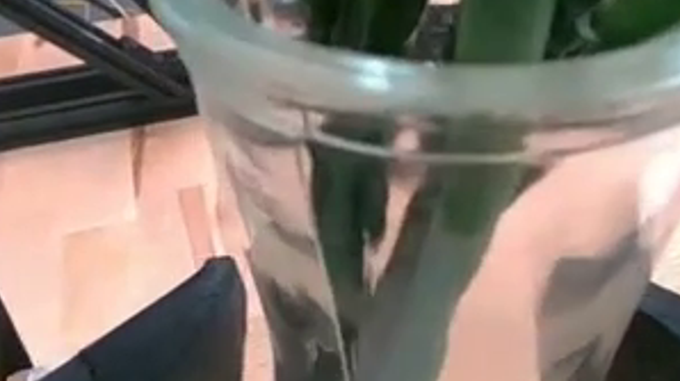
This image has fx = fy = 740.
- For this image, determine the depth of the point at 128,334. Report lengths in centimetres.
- approximately 8.0 cm
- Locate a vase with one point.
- 466,242
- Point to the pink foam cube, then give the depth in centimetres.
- I can't find the pink foam cube in this picture.
